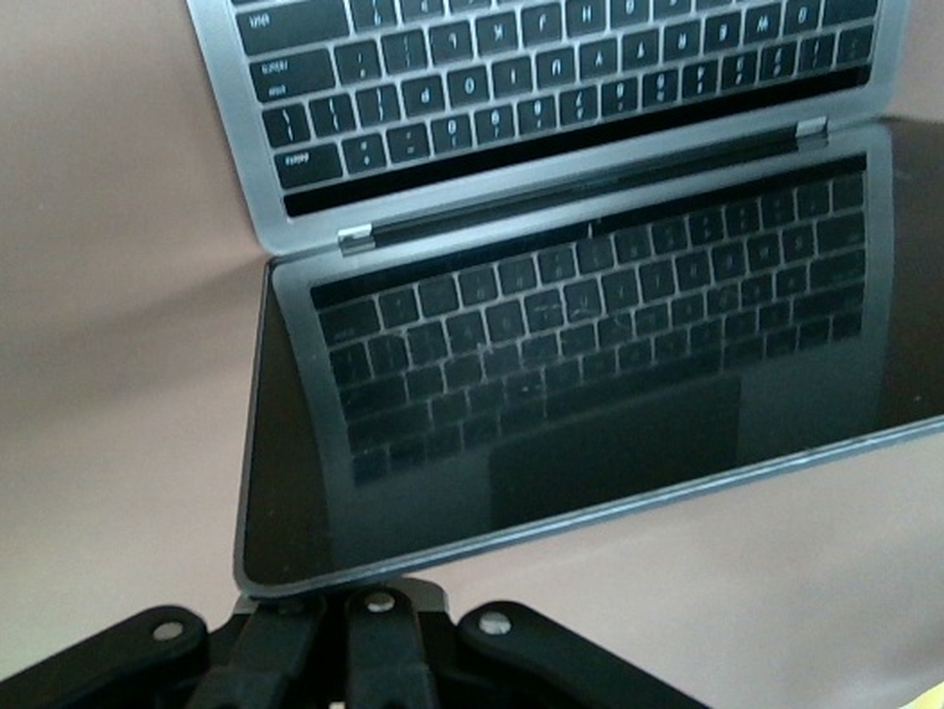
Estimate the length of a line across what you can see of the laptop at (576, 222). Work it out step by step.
Actual size: about 24.0 cm
Edge pixels: (253, 222), (891, 222)
Size in the image = 891 - 253 = 638 px
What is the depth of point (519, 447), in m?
0.161
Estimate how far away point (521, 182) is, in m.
0.312
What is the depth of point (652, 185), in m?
0.310
